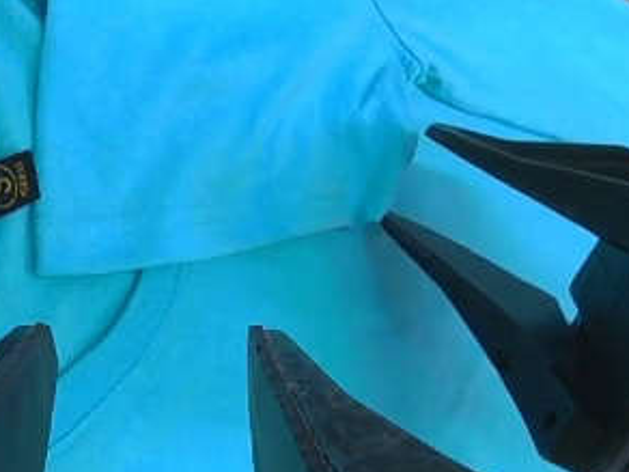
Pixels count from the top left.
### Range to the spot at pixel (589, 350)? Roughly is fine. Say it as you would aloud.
Thirty centimetres.

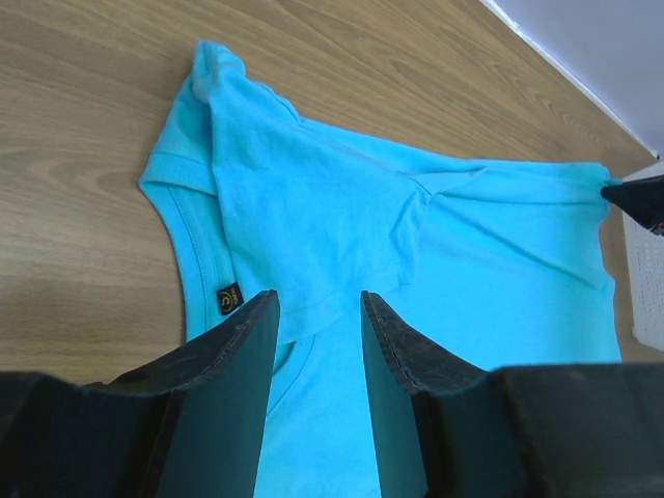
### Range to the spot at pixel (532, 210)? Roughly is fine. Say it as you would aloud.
Forty-nine centimetres.

